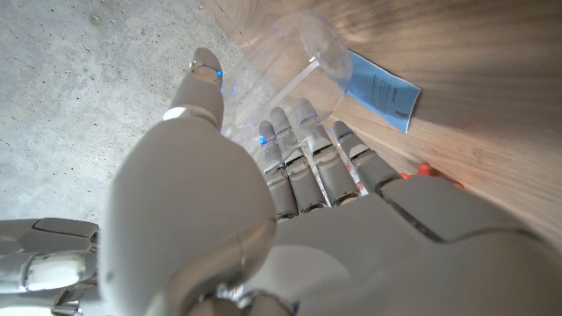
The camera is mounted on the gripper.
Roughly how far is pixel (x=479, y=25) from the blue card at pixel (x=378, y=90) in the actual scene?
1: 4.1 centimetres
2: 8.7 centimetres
2: 8.7 centimetres
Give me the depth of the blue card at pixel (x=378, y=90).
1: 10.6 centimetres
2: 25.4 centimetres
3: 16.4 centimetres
3: 16.4 centimetres
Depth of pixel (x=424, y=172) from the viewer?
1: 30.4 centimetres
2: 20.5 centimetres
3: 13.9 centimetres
2: 20.5 centimetres
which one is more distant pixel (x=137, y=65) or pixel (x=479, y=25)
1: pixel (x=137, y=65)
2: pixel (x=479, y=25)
1: pixel (x=137, y=65)
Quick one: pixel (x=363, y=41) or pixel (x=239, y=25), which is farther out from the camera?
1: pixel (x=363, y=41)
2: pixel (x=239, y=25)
2: pixel (x=239, y=25)
